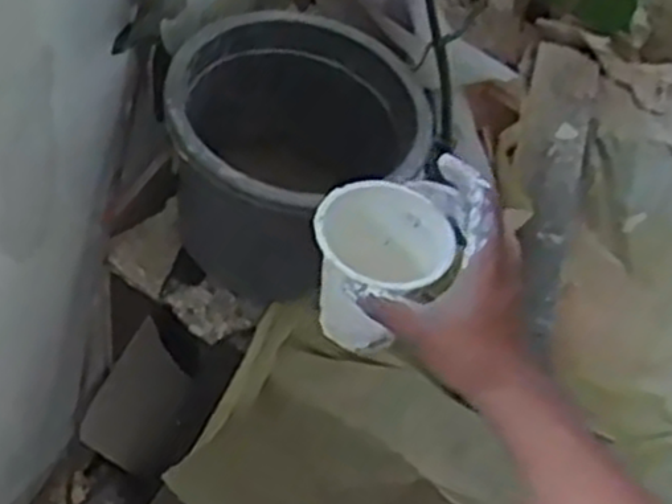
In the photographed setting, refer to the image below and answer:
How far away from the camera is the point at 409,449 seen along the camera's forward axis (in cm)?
116.7

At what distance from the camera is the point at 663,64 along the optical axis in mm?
1511

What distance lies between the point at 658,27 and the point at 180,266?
2.774 ft

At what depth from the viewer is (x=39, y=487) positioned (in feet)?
5.024

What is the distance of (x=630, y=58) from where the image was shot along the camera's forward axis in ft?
5.061

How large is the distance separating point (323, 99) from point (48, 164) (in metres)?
0.358

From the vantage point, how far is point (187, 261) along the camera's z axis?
118.5 centimetres

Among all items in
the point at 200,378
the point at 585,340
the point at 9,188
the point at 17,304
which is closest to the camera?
the point at 9,188

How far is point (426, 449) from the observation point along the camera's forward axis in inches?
46.01

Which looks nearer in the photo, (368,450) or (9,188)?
(9,188)

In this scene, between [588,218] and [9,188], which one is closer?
[9,188]

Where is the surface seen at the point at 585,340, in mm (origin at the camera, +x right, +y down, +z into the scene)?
(350, 125, 1414)

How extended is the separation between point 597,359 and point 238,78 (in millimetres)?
642

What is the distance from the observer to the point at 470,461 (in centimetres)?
116.5

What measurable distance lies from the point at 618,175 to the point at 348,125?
0.501m

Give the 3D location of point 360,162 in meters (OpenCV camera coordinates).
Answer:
(0.030, -0.116, 1.235)

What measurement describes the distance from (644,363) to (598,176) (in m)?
0.294

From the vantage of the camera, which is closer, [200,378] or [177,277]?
[177,277]

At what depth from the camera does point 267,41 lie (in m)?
1.130

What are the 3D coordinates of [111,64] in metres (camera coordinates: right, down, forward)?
(-0.241, -0.202, 0.996)

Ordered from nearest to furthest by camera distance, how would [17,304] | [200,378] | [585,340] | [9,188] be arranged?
[9,188] → [17,304] → [585,340] → [200,378]

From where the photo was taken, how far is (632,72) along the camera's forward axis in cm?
150.7

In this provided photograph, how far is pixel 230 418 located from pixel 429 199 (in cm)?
69.6
